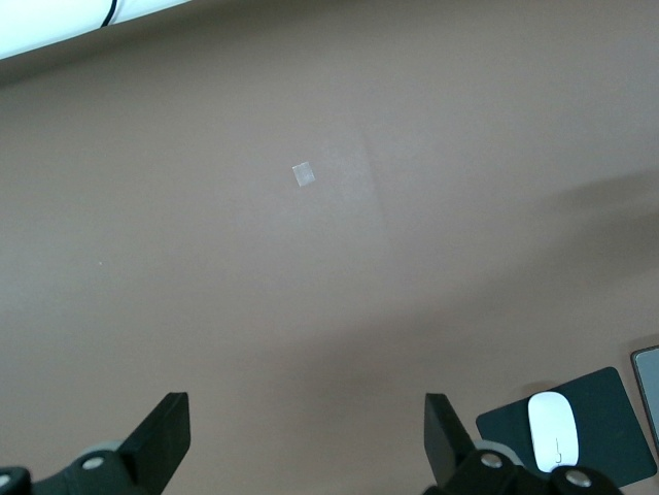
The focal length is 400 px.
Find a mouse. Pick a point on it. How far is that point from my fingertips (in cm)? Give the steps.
Where the fingertips would meet: pixel (307, 403), depth ≈ 16.4 cm
Mouse: pixel (552, 427), depth ≈ 53.8 cm
Forward = object depth - fingertip depth = 53.8 - 16.4 = 37.4 cm
Right of the fingertips ≈ 30.9 cm
Down from the fingertips ≈ 17.6 cm
Distance = √(forward² + right² + down²) = √(37.4² + 30.9² + 17.6²) = 51.6 cm
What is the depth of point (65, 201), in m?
0.585
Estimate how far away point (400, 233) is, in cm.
55.7
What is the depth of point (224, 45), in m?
0.563
